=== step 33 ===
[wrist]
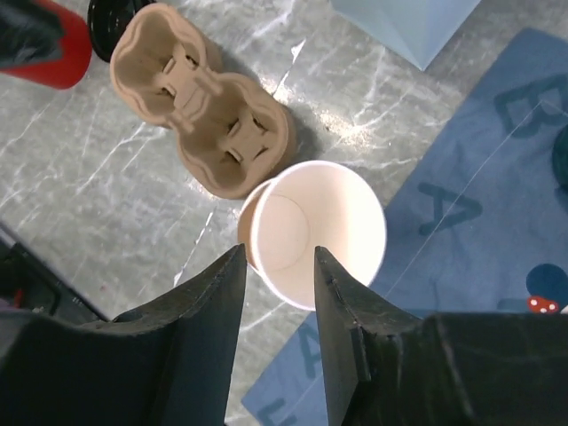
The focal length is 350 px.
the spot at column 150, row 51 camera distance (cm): 36.9
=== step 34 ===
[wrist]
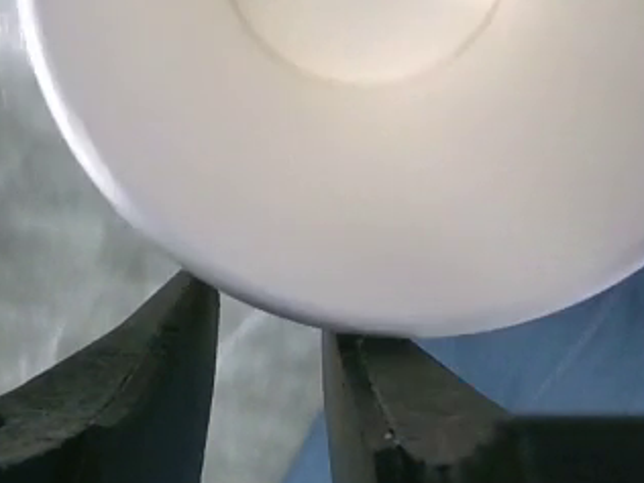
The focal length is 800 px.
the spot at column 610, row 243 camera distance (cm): 10.1
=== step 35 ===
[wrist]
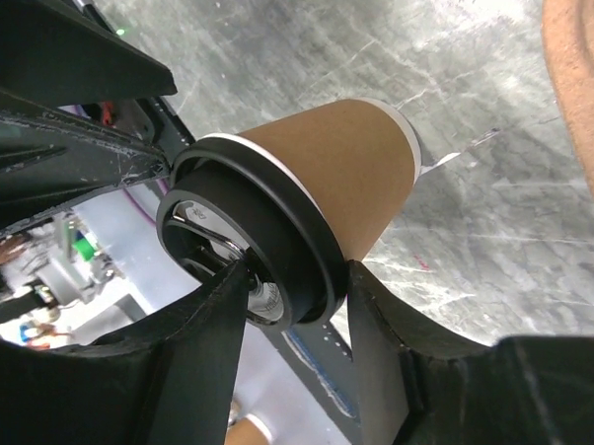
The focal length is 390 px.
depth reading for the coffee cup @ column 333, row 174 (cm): 13.7
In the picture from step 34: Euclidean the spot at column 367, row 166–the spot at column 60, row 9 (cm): 4.6
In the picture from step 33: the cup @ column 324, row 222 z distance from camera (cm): 26.4
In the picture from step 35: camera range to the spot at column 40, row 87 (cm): 17.5
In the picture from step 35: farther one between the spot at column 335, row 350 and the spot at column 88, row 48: spot at column 335, row 350
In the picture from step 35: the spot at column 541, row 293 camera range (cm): 19.0
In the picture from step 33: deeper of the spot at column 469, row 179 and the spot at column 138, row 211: spot at column 138, row 211
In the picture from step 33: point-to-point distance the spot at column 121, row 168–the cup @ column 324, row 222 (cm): 31.8
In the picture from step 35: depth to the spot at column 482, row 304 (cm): 21.9
